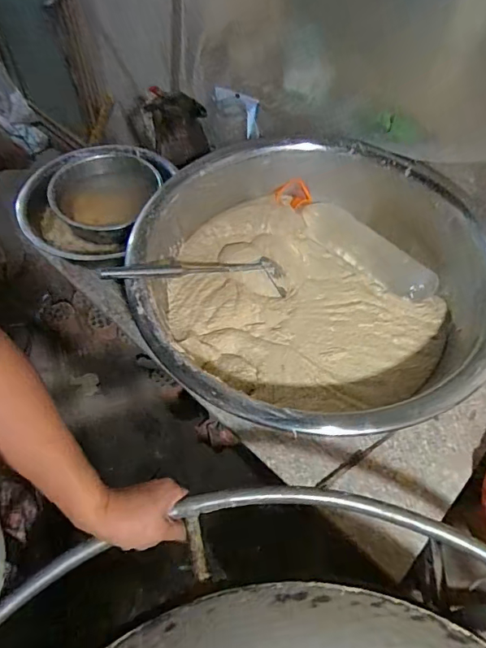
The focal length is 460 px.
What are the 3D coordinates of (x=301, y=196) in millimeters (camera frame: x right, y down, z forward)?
(119, -263, 945)

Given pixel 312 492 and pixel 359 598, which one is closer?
pixel 359 598

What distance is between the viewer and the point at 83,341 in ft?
4.93

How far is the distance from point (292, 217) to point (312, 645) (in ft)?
2.38

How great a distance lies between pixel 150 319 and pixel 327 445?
0.34 metres

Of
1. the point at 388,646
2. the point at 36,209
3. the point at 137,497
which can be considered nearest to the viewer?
the point at 388,646

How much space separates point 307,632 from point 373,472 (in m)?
0.33

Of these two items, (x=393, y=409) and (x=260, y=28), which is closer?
(x=393, y=409)

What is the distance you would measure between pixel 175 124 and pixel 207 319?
0.46 m

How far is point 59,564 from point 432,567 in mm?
780

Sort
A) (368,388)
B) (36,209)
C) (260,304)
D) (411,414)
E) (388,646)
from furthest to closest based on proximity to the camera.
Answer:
(36,209) > (260,304) > (368,388) > (411,414) > (388,646)

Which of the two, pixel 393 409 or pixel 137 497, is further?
pixel 393 409

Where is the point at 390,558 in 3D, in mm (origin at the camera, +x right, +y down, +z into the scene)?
(210, 333, 654)

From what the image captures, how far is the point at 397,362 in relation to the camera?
755 mm

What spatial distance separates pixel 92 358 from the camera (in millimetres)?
1496

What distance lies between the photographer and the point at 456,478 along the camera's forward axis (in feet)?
2.34

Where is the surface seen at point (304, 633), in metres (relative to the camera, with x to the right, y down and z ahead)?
(0.057, 0.287, 0.425)

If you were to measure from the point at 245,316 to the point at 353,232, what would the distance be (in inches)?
11.11

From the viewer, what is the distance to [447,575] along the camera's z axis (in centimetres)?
93.6

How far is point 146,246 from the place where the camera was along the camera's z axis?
0.75 metres

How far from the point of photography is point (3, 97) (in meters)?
1.99

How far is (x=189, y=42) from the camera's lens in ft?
3.44

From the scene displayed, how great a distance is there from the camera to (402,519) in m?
0.51
